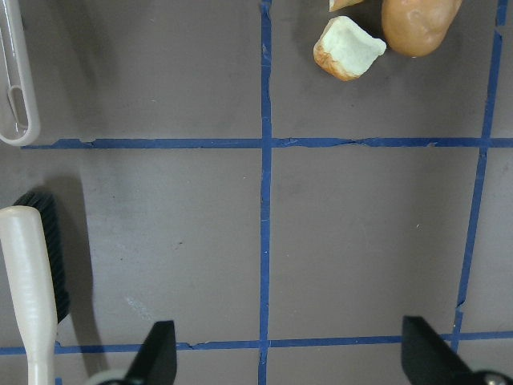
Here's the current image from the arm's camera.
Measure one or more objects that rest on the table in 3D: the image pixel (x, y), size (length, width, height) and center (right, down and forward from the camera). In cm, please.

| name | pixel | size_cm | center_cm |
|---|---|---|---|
| white bread piece | [345, 51] | [5.5, 4.7, 3.4] | [8.3, -13.4, 35.8] |

